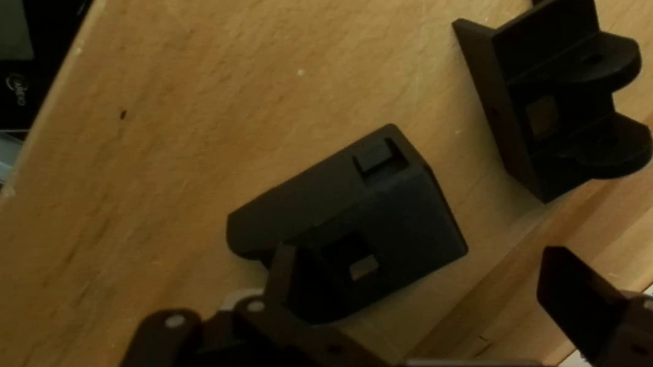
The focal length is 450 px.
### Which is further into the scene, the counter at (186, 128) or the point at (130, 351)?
the counter at (186, 128)

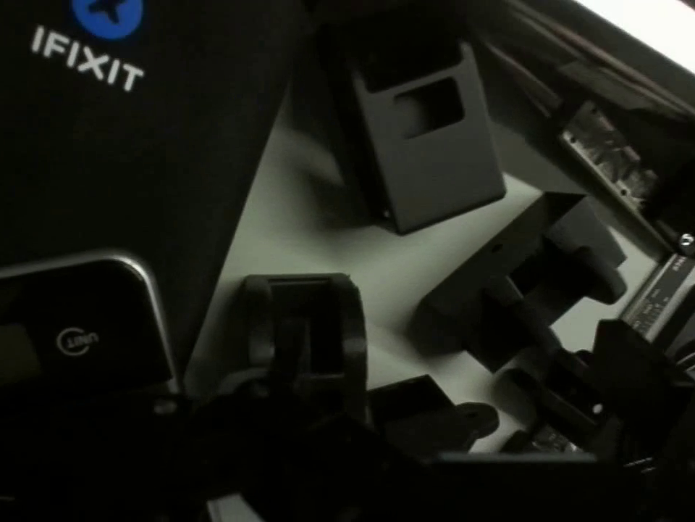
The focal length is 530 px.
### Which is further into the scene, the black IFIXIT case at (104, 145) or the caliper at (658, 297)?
the caliper

